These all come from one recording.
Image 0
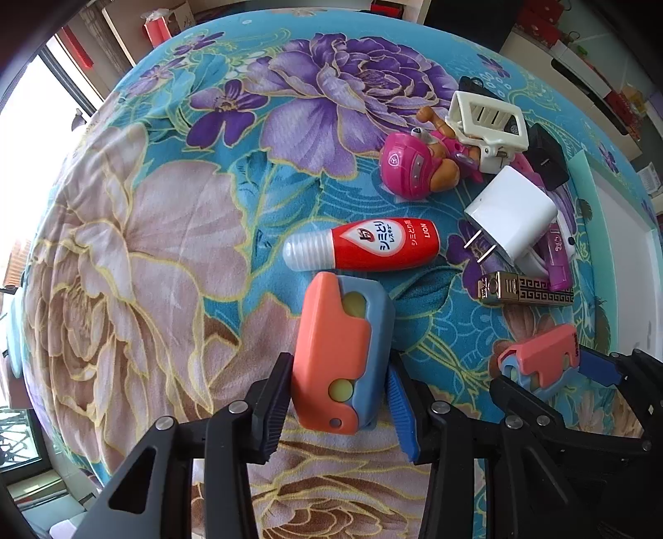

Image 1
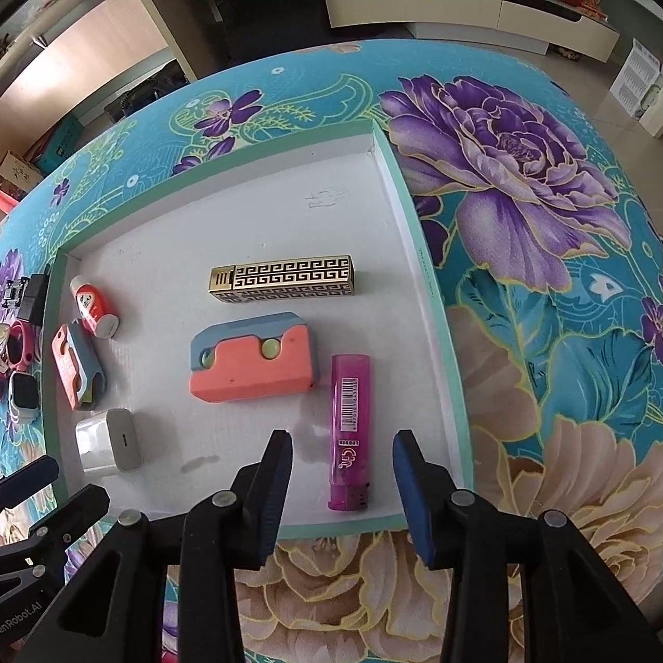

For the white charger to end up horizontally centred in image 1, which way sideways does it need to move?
Right.

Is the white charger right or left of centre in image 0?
Right.

